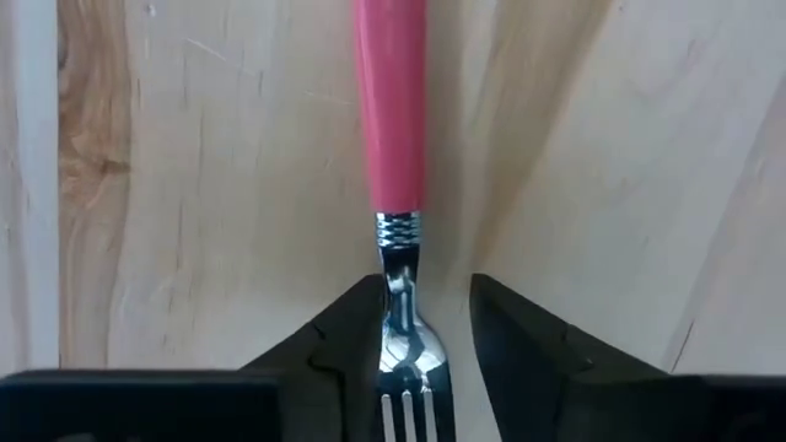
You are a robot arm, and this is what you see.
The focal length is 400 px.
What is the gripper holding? Nothing, its jaws are apart
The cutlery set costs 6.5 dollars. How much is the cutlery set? 6.5 dollars
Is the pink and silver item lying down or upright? It is lying down on the wooden surface.
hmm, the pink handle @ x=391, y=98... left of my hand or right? left
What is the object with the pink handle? It is a fork with metal tines.
